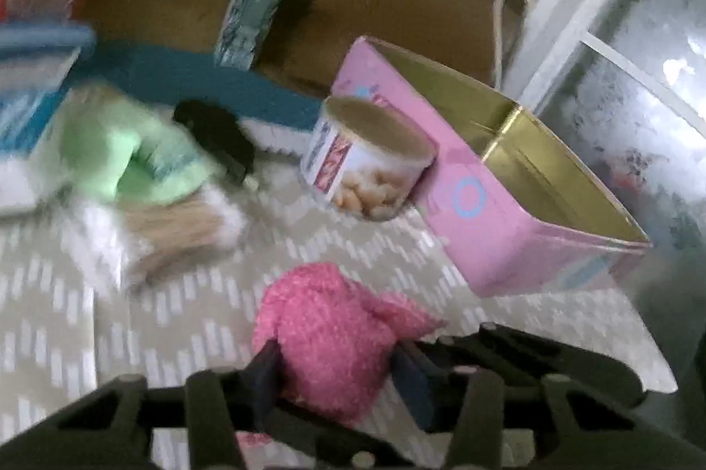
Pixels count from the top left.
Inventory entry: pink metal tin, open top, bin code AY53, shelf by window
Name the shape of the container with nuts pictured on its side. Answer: Round, a short cylinder
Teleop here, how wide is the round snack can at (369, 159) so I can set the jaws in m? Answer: To grasp the round snack can at (369, 159), the gripper must open about 0.077 m.
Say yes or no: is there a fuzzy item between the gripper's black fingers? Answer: Yes, a fuzzy item is between the gripper's black fingers.
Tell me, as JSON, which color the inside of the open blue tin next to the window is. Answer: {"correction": "the open tin is pink on the outside, not blue", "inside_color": "gold"}
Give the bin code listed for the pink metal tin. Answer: AY53
